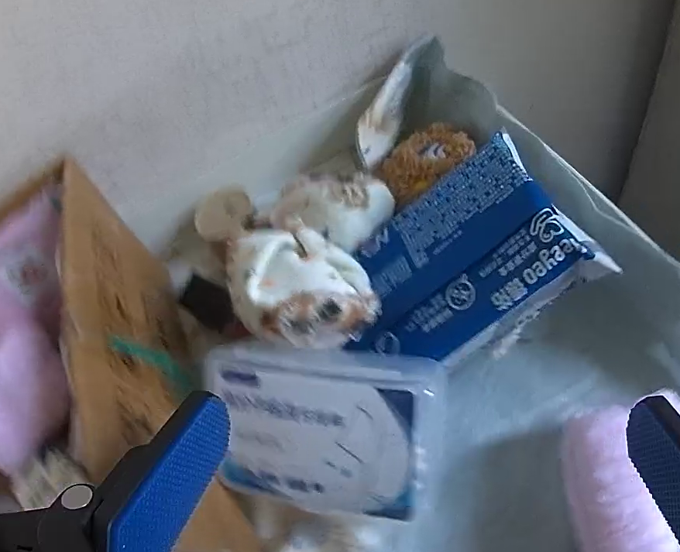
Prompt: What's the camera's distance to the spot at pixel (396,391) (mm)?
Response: Somewhere near 189 millimetres.

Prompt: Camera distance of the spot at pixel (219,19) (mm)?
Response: Its depth is about 202 millimetres.

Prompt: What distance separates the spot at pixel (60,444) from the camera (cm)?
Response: It's 21.8 centimetres away.

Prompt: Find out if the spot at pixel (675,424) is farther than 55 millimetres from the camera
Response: yes

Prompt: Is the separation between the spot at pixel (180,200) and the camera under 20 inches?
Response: yes

